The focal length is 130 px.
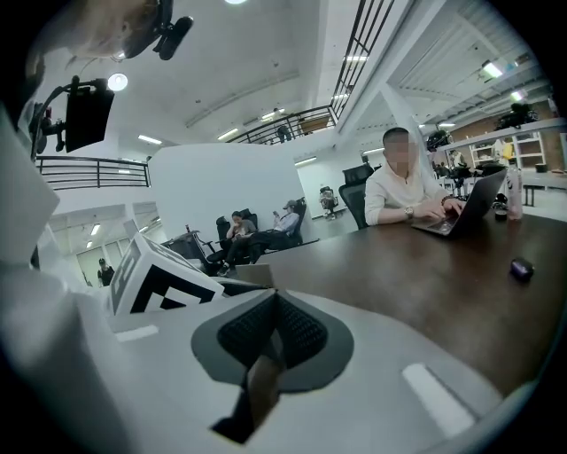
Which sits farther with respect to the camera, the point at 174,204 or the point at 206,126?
the point at 206,126

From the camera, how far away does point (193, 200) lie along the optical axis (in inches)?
108.01

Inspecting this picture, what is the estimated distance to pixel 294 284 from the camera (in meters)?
0.42

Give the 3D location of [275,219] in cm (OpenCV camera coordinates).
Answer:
(-13.1, -8.7, 241.9)

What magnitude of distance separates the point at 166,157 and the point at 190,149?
0.87 metres

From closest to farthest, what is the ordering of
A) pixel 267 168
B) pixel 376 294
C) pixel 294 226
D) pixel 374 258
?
pixel 376 294, pixel 374 258, pixel 294 226, pixel 267 168

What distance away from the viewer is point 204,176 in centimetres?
261.4

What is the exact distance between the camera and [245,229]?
2345 millimetres

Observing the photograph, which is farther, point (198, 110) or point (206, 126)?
point (206, 126)

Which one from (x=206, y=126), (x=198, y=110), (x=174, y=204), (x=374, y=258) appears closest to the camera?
(x=374, y=258)

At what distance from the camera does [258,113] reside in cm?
545.1

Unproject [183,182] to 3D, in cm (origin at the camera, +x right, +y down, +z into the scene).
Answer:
(-234.7, -100.3, 270.9)

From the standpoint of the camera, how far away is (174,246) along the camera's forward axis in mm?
2279

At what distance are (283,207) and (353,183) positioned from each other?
1483 mm

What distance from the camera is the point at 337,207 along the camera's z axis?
472.0 cm

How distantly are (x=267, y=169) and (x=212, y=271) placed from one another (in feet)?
7.87

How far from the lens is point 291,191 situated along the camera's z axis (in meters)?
2.46

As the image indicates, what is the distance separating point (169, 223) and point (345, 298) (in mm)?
4121

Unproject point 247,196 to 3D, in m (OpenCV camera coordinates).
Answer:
(-0.681, -0.547, 2.559)

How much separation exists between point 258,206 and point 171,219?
246.3 centimetres

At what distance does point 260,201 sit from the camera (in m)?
2.54

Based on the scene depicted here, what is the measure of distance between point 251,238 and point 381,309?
1.91 meters

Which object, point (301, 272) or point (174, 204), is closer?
point (301, 272)
